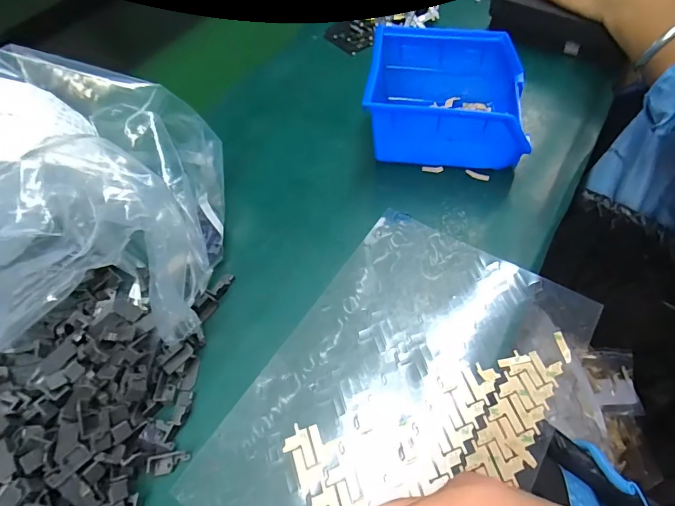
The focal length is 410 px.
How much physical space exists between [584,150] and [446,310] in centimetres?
20.7

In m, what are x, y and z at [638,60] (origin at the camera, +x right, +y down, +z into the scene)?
(0.280, -0.179, 0.354)

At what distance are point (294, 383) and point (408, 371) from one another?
79mm

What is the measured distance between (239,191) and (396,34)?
0.20 m

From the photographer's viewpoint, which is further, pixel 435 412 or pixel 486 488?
pixel 435 412

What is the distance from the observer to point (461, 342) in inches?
11.19

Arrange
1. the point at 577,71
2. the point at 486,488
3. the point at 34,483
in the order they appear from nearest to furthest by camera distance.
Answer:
the point at 486,488 < the point at 34,483 < the point at 577,71

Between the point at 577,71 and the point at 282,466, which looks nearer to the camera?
the point at 282,466

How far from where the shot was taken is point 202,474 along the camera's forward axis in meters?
0.27

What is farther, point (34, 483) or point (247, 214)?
point (247, 214)

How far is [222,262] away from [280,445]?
14.6 centimetres

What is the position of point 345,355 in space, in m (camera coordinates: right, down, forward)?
(0.007, 0.073, 0.295)

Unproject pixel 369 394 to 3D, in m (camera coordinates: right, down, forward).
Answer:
(0.023, 0.096, 0.278)

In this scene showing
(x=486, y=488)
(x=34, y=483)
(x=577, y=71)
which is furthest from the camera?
(x=577, y=71)

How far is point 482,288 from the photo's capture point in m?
0.30

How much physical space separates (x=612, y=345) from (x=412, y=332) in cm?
61.5

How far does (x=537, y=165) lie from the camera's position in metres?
0.36

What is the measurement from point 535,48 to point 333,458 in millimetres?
454

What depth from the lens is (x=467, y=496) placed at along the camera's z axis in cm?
15.6

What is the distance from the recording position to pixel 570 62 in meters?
0.42

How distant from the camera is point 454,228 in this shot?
33.6cm

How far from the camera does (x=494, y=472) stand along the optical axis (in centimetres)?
23.9

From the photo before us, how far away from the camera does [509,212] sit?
1.110 ft
